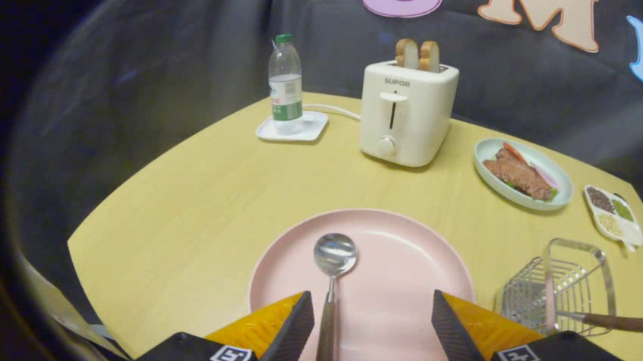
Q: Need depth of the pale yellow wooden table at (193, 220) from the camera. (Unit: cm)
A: 32.5 cm
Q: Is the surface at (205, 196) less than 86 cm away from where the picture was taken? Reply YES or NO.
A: YES
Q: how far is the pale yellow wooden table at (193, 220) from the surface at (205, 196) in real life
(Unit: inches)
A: 2.1 in
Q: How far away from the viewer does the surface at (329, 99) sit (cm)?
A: 68.1 cm
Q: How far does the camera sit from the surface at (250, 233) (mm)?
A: 295 mm
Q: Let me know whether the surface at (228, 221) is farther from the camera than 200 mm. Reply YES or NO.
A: YES
